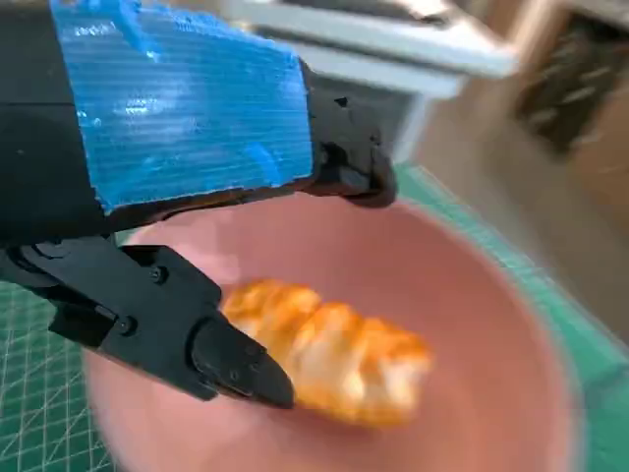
**Question:** Range to pixel [165, 402]? Use a full sentence.
**Answer:** Seen from the camera, pixel [165, 402] lies at a depth of 6.1 inches.

**Question:** Distance of pixel [394, 370] from the lens? Use a full sentence.
**Answer:** The distance between the lens and pixel [394, 370] is 7.3 inches.

**Question:** Which is closer to where the photo was taken from, pixel [446, 185] or pixel [250, 90]? Use a full sentence.
**Answer:** Looking at pixel [446, 185] and pixel [250, 90], what sits nearer the lens is pixel [250, 90].

